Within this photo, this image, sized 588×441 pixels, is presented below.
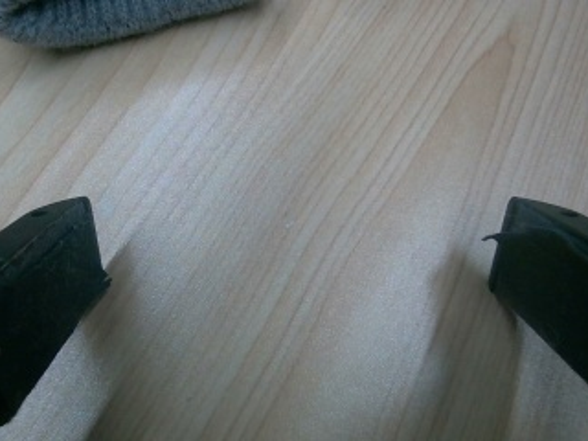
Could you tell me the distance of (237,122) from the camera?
0.366 ft

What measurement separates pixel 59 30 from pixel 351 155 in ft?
0.285

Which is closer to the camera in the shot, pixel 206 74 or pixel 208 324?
pixel 208 324

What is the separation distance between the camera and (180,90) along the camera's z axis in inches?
4.51

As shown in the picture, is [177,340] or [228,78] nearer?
[177,340]

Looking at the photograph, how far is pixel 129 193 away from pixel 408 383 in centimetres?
8.0

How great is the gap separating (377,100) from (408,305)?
0.198 ft

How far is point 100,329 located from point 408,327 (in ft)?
0.229

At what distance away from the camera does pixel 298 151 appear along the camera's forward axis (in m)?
0.109

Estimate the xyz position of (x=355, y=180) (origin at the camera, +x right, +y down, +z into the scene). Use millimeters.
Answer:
(16, -10, 107)

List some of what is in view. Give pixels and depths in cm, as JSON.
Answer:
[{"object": "grey cuff", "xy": [90, 19], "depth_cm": 10.7}]

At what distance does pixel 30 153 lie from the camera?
4.06 inches

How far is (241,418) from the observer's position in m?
0.082

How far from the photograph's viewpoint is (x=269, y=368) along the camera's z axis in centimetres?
8.6

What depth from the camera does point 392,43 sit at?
0.421ft

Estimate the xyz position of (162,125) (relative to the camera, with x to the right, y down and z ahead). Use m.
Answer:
(-0.037, -0.027, 0.109)

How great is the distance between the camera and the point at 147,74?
0.382 feet
